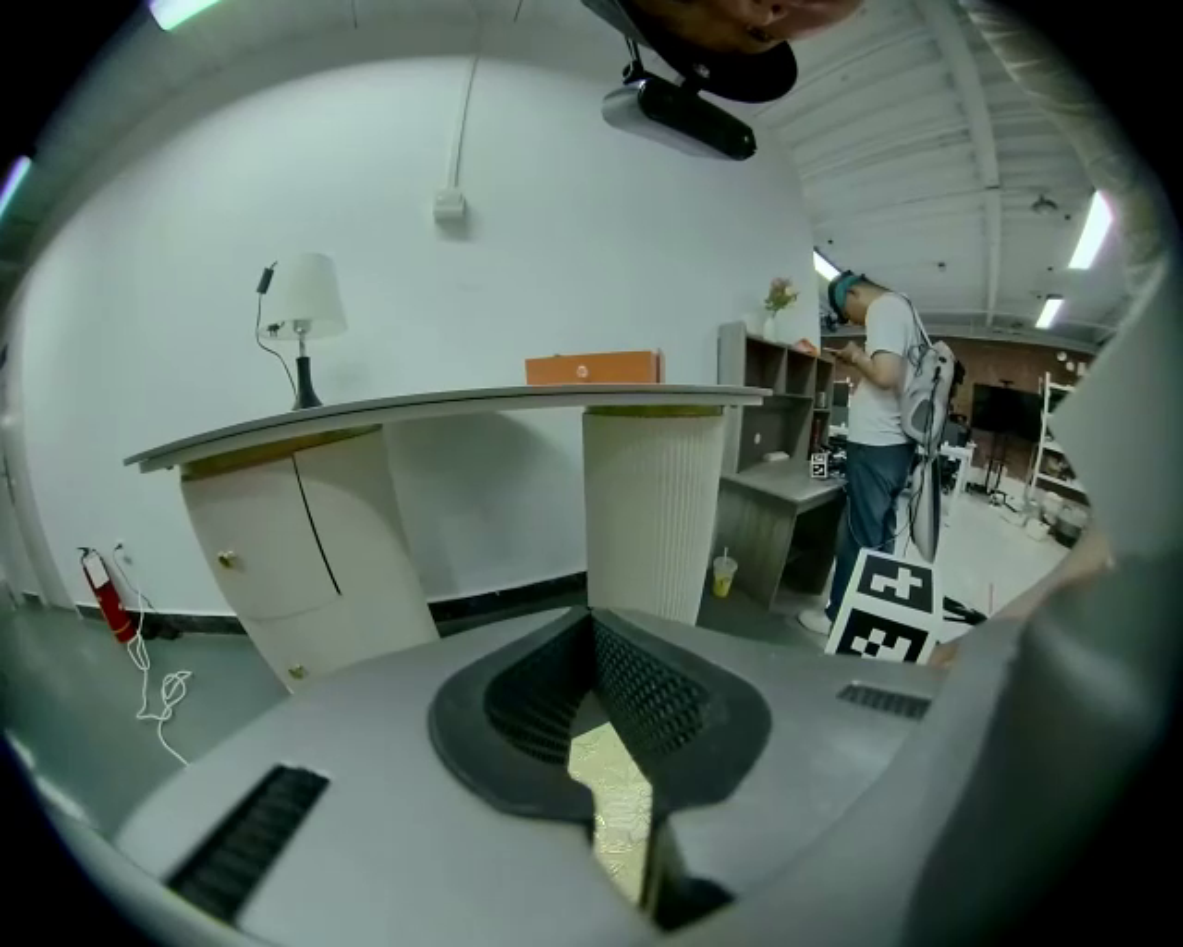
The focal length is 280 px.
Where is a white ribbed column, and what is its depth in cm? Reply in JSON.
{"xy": [651, 461], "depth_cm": 43.9}
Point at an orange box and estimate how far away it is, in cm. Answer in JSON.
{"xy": [601, 367], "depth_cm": 45.7}
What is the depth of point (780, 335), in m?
1.124
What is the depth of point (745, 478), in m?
0.997
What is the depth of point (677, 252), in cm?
84.8
